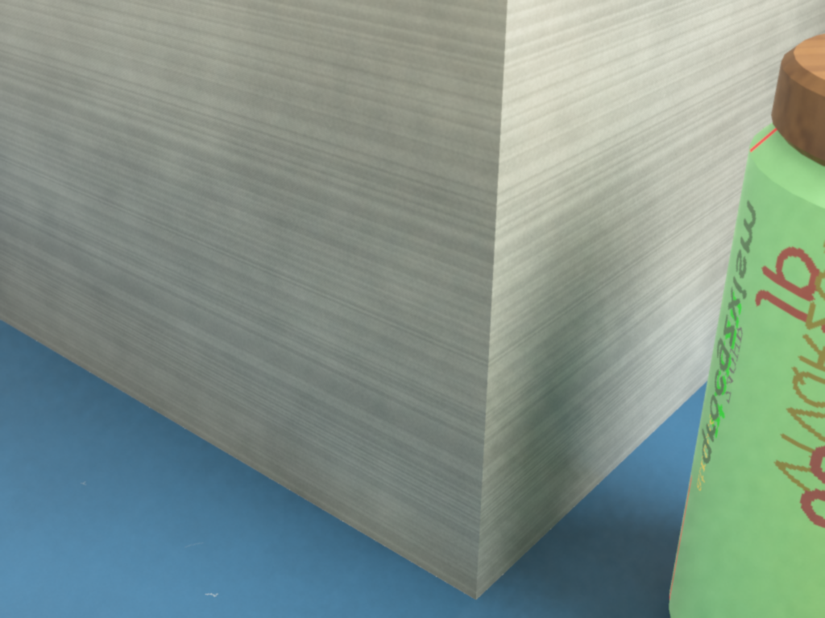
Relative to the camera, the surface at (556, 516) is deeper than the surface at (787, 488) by 95 mm.
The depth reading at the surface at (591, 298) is 271 mm.
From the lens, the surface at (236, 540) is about 295 mm away.
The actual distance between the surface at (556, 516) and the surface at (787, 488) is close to 104 mm.
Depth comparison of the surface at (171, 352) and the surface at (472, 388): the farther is the surface at (171, 352).
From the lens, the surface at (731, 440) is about 217 mm away.
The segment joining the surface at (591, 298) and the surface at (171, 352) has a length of 142 mm.
